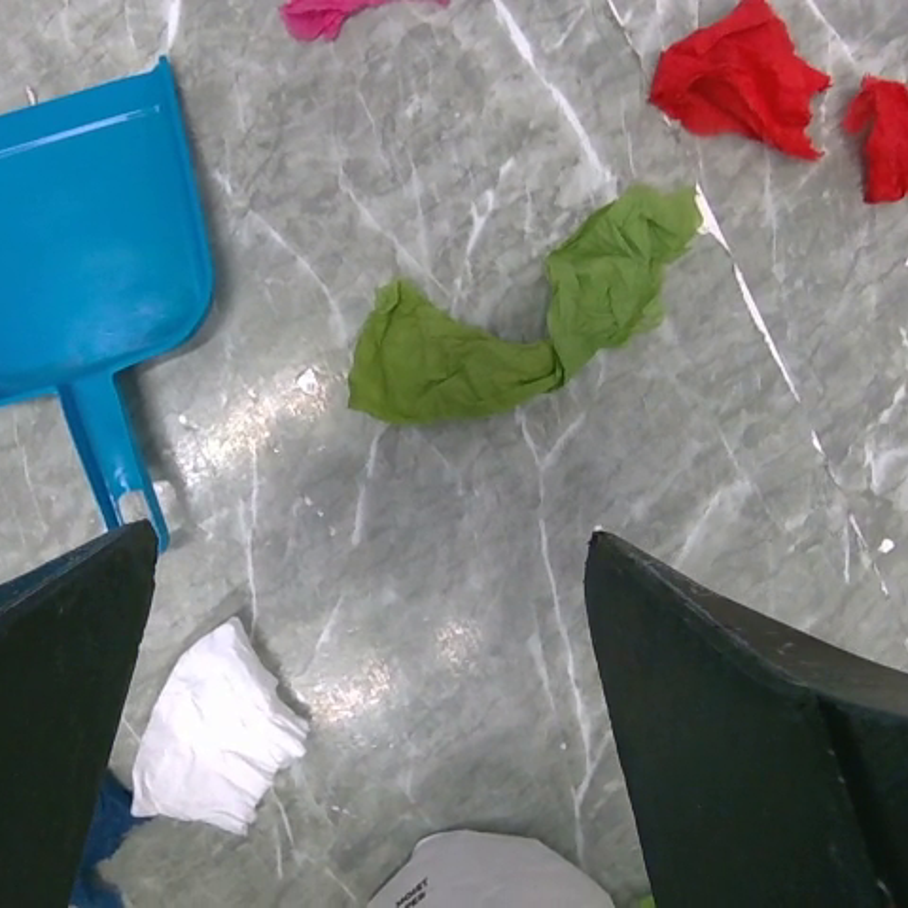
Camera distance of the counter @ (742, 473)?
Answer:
31.2 cm
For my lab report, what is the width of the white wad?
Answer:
5.9 cm
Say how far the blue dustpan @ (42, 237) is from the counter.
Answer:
30.2 cm
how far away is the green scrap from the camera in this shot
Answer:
29.0 cm
